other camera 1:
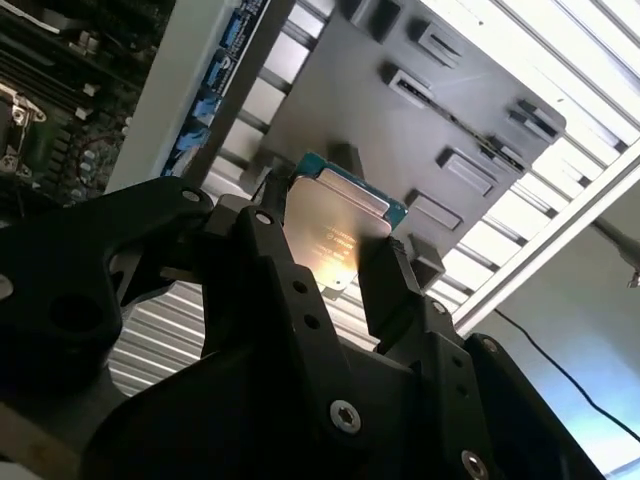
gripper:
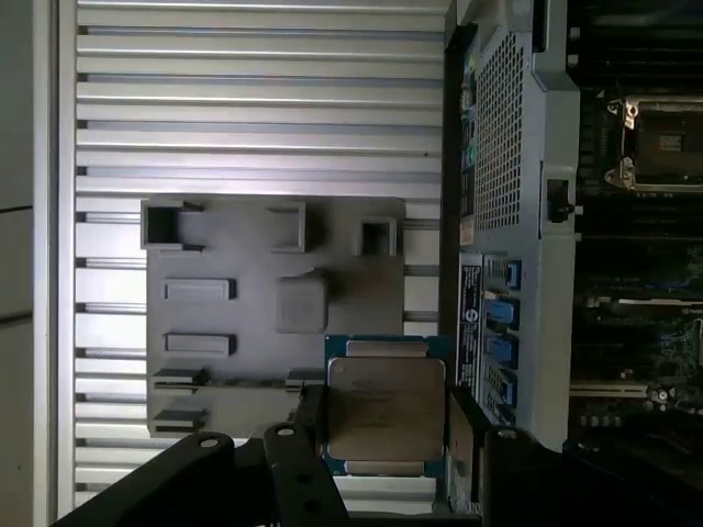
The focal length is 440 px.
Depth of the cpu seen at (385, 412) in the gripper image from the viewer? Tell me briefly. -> Depth: 15.7 centimetres.
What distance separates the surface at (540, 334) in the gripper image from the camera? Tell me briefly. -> It's about 19.9 centimetres away.
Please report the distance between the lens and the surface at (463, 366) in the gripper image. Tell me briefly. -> The camera is 35.3 centimetres from the surface at (463, 366) in the gripper image.
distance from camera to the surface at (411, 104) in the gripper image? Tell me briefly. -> 36.6 centimetres or so.
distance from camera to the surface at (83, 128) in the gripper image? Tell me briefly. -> Maybe 37.1 centimetres.
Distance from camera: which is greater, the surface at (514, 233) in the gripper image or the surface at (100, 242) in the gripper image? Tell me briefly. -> The surface at (100, 242) in the gripper image lies farther out.
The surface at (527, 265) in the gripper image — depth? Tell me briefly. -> The depth is 21.2 centimetres.
